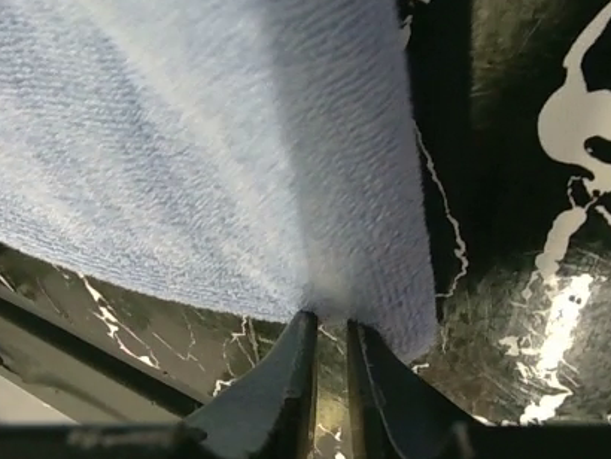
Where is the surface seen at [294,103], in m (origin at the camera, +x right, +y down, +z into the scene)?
(-0.002, -0.022, 0.102)

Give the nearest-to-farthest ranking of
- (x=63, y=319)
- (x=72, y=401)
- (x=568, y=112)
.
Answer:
(x=568, y=112)
(x=63, y=319)
(x=72, y=401)

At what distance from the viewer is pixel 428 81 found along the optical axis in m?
0.095

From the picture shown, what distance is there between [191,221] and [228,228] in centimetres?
1.3

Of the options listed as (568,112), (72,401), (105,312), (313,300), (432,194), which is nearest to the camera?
(568,112)

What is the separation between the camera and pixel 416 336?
0.135 meters

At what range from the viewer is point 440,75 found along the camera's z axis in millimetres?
93

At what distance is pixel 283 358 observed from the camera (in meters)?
0.109

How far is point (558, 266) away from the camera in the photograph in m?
0.106

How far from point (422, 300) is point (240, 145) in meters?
0.051

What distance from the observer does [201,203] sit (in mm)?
139

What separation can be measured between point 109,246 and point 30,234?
4.1 cm

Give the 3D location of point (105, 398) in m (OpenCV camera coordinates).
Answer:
(-0.117, 0.099, 0.346)

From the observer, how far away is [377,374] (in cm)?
9.9

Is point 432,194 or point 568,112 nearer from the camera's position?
point 568,112

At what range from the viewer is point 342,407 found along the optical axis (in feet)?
0.635

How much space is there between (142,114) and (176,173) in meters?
0.015

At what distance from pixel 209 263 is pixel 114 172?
3.3 centimetres

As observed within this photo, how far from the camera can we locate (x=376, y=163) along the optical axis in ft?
0.338

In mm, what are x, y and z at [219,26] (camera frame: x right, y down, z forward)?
(-14, -34, 99)

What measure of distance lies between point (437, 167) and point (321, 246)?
3.0cm

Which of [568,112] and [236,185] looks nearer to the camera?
[568,112]

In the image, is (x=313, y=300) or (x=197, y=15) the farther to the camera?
(x=313, y=300)
